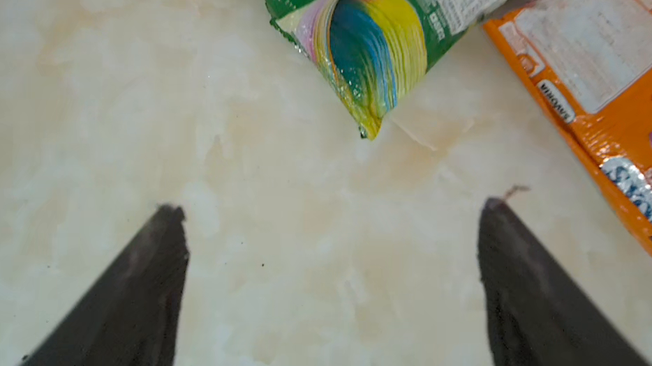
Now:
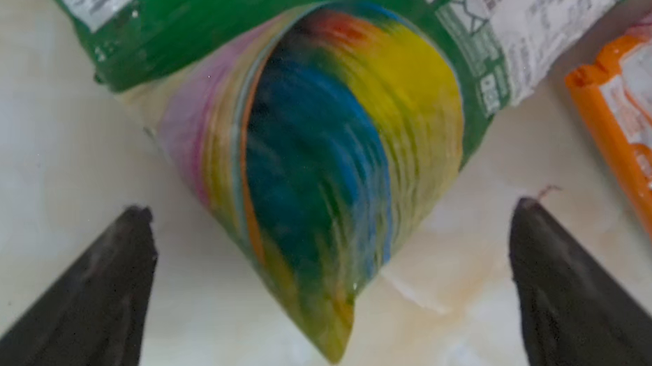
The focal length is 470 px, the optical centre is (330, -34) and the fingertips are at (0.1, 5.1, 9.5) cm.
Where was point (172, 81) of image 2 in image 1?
[300, 12]
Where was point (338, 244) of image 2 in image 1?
[369, 78]
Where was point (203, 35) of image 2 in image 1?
out of view
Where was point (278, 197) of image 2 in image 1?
[343, 56]
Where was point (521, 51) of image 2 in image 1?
[449, 4]
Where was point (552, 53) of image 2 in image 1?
[472, 9]
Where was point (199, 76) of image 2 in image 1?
[310, 10]
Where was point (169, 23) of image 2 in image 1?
out of view
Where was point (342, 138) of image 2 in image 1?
[367, 34]
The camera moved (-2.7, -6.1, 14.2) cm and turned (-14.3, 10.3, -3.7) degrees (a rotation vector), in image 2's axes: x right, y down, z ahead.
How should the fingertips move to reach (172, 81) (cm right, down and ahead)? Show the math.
In image 1: (300, 12)
Lens distortion: small
With the camera's turn undone = (300, 12) rotated by (14.3, -10.3, 3.7) degrees = (213, -112)
Disparity in y = -112 - 81 = -193 px
Pixels from centre = -112 - (-34) = -78 px
Depth = (focal length * move down - pixels from centre * move ahead) / disparity = (470 * (-6.1) - (-78) * 14.2) / (-193) = (-2867 - (-1107.6)) / (-193) = -1759.4 / (-193) = 9.1 cm
Right of the camera = (x - centre x) * depth / focal length = (172 - 330) * 9.1 / 470 = -3.1 cm
Down from the camera = (y - centre y) * depth / focal length = (81 - (-34)) * 9.1 / 470 = 2.2 cm
From the fingertips = (right, down, depth) - fingertips = (-3.1, 2.2, 9.1) - (0.1, 5.1, 9.5) = (-3.2, -2.9, -0.4) cm
Between the fingers? no
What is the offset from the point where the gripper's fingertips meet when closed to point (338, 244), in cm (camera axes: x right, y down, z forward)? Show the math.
In image 1: (369, 78)
Lens distortion: small
With the camera's turn undone = (369, 78) rotated by (14.3, -10.3, 3.7) degrees = (281, -42)
Disparity in y = -42 - 244 = -286 px
Pixels from centre = -42 - (-34) = -8 px
Depth = (focal length * move down - pixels from centre * move ahead) / disparity = (470 * (-6.1) - (-8) * 14.2) / (-286) = (-2867 - (-113.6)) / (-286) = -2753.4 / (-286) = 9.6 cm
Right of the camera ~ 0.2 cm
Down from the camera ~ 5.3 cm
From the fingertips = (right, down, depth) - fingertips = (0.2, 5.3, 9.6) - (0.1, 5.1, 9.5) = (0.1, 0.2, 0.1) cm
Between the fingers? yes
